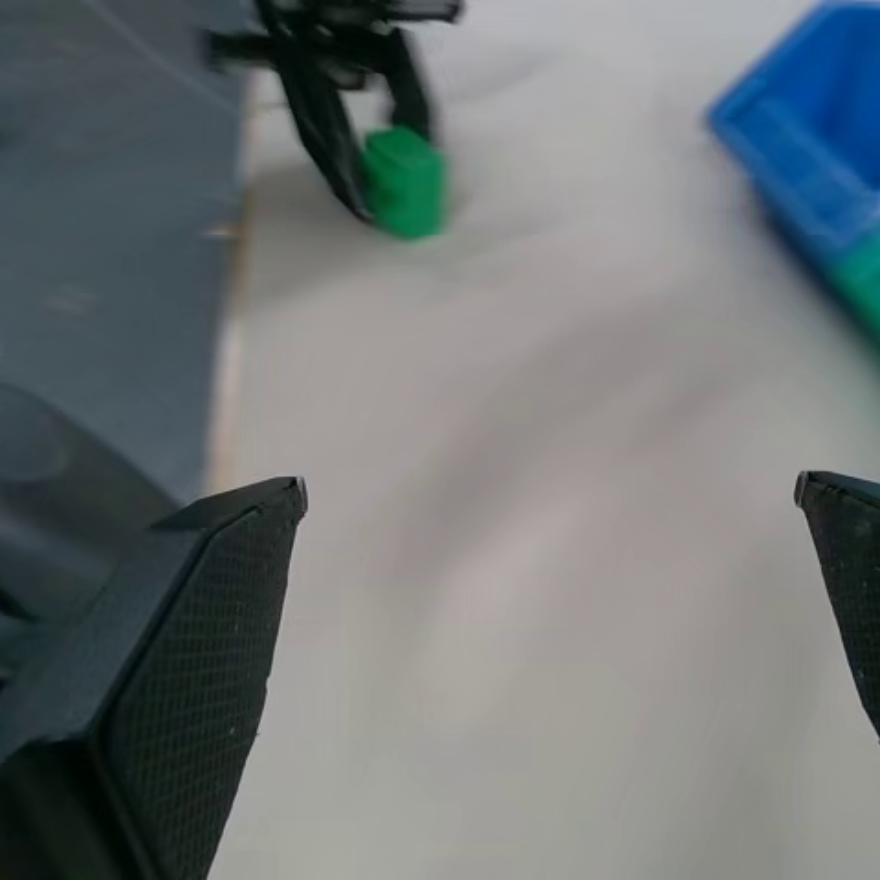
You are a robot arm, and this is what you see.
**How wide is the small green block seen at (x=404, y=164) where the fingers would close on it? Tell me briefly.**
2.8 cm, roughly.

**Check the length of the small green block seen at (x=404, y=164). Tell me briefly.**
Somewhere around 4.1 cm.

**Tell me how far into the scene the small green block seen at (x=404, y=164) sits, measured from the camera. Tell me briefly.**
The small green block seen at (x=404, y=164) sits about 26.2 cm away.

